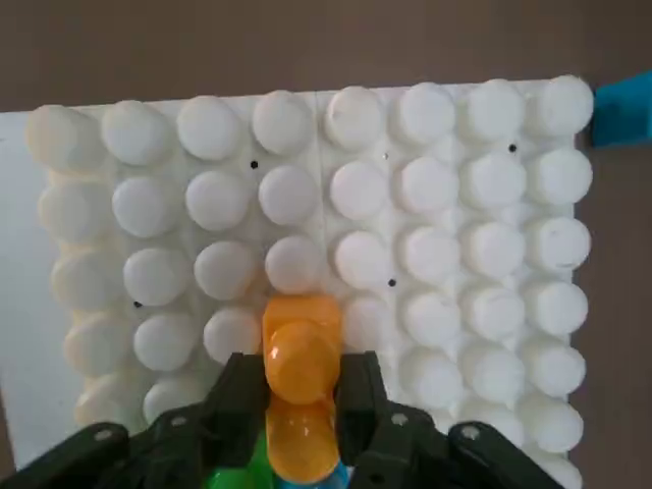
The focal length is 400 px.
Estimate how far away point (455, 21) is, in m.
0.20
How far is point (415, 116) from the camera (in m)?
0.17
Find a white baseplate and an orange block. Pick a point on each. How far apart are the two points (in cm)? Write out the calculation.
White baseplate: at (464, 265), depth ≈ 19.0 cm
Orange block: at (302, 392), depth ≈ 12.6 cm
Gap in the image plane ≈ 8.3 cm
Depth gap = 19.0 - 12.6 = 6.4 cm
Distance = √(gap in the image plane² + depth gap²) = √(8.3² + 6.4²) = 10.5 cm
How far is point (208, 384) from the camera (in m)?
0.19
